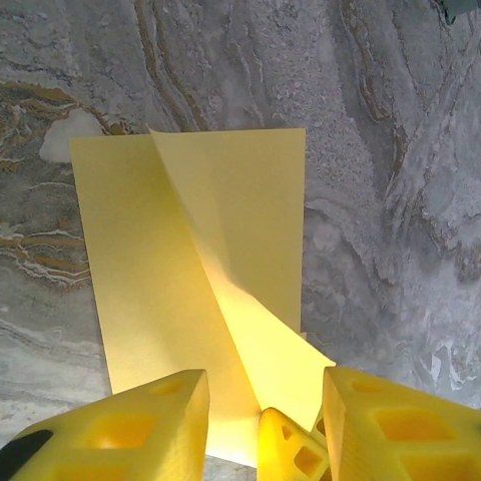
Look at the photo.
How far forward until the jaws are level with the paper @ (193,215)? In meters, please. A rough figure will do. Number only.
Answer:
0.07
Which way should I jog the tool to line it up with the paper, left or right?
Answer:
left
Using the camera on the wrist, should the hand be nudged up or down to point right at the paper?
Answer:
up
